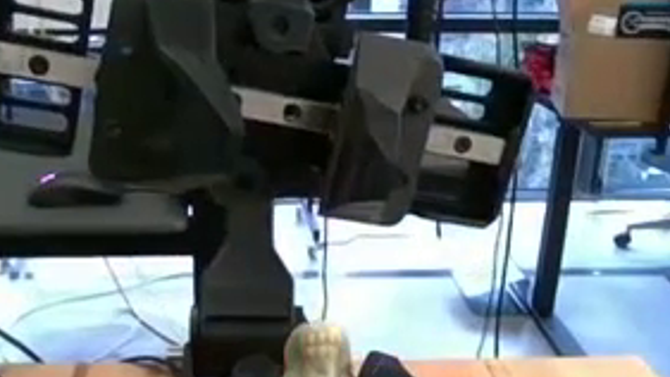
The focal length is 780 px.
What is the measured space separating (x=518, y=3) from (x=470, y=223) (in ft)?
11.363

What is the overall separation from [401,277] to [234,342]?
2.525 m

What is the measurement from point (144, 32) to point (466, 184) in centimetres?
12.8

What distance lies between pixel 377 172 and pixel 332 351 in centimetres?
9.9

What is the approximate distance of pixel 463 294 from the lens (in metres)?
2.928

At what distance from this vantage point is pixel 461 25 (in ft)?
11.461

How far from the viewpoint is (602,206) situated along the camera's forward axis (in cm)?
365.2

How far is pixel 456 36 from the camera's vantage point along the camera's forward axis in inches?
137.82

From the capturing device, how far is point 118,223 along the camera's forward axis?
96.2 centimetres

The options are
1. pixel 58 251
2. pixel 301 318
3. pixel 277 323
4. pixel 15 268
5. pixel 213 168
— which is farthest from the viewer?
pixel 15 268

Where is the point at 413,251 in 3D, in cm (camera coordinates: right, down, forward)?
(32.4, 27.4, 330.1)

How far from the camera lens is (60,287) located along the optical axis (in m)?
2.714

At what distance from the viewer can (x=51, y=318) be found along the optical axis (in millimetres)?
2489

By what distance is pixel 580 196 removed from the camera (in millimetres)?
3667

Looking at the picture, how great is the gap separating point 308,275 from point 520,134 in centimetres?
275.1

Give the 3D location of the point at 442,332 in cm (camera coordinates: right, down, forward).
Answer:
(35.8, 49.4, 263.2)

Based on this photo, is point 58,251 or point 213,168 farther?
point 58,251

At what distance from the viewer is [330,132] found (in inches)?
10.52

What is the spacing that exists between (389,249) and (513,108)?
3.055m

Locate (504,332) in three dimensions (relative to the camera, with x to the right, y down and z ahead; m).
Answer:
(0.571, 0.498, 2.664)

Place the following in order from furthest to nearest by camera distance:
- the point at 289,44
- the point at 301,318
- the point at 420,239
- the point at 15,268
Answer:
the point at 420,239, the point at 15,268, the point at 301,318, the point at 289,44

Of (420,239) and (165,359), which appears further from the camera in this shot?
(420,239)

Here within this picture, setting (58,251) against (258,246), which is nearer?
(258,246)
